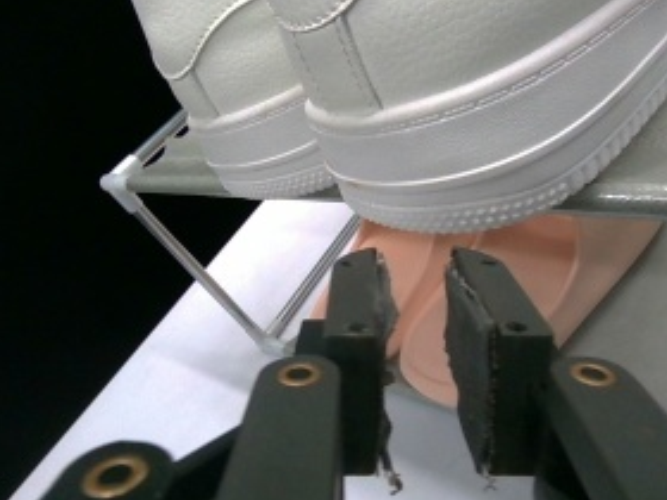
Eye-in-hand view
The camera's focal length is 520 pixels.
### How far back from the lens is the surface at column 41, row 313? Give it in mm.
1092 millimetres

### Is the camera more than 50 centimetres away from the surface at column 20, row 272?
yes

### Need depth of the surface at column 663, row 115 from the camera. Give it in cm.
14.0 centimetres

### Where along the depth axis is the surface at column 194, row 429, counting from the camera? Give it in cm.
42.5 centimetres

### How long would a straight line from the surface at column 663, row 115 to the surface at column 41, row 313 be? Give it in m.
1.184 metres

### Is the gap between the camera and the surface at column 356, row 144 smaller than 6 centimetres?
no

